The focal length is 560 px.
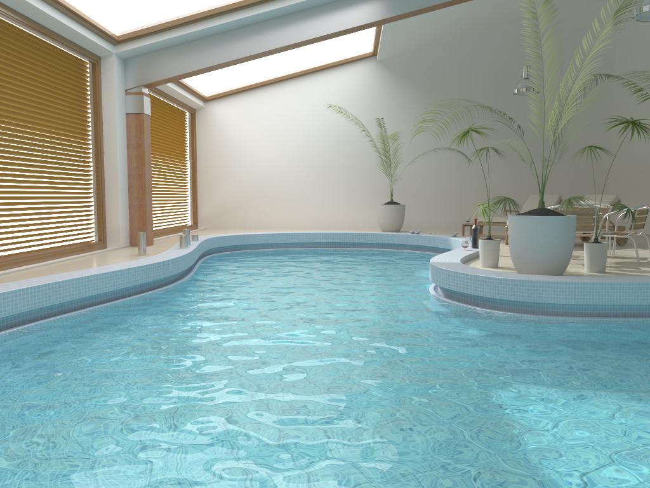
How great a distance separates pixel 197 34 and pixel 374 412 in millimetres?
7649

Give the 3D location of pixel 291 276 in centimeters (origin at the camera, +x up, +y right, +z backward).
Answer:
(-45, -46, -770)

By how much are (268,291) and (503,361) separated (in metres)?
3.34

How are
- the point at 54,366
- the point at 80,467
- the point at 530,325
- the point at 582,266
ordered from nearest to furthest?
the point at 80,467 < the point at 54,366 < the point at 530,325 < the point at 582,266

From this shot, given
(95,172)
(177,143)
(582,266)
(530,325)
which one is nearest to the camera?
(530,325)

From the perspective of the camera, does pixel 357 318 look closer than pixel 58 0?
Yes

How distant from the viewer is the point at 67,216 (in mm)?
8262

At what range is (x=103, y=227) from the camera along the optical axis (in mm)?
8937

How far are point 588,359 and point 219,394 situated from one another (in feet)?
8.04

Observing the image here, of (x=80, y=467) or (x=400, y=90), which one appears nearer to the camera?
(x=80, y=467)

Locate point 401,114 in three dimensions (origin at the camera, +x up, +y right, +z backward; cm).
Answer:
(320, 189, -1389)

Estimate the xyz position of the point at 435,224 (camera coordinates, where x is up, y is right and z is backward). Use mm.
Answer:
(484, 2754, -14077)

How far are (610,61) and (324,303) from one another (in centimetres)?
1150

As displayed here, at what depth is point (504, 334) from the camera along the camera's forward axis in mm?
4481

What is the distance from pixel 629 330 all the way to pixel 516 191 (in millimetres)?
9769

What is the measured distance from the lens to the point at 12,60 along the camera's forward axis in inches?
272

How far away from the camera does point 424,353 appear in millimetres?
3940

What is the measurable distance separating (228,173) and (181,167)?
3.94ft

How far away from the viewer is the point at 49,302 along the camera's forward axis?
4.99m

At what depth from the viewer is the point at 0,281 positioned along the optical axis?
18.3 ft

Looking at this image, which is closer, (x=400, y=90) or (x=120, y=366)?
(x=120, y=366)

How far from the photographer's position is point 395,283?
23.4 feet

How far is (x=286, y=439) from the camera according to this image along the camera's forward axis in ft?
8.37
